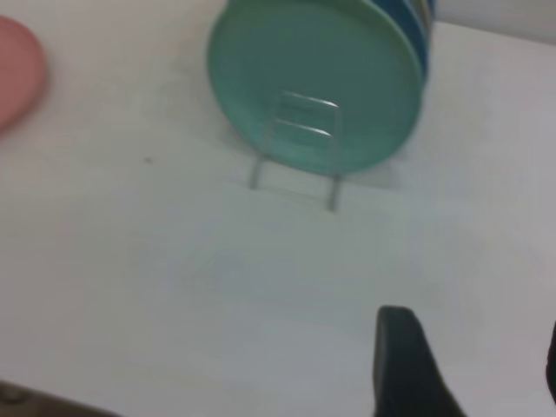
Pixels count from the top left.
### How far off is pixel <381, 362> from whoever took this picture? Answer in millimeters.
115 millimeters

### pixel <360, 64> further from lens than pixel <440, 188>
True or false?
False

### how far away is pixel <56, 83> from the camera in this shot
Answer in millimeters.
604 millimeters

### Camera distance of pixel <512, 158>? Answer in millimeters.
578 millimeters

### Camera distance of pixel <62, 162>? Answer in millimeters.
545 millimeters

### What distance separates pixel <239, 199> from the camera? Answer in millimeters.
530 millimeters

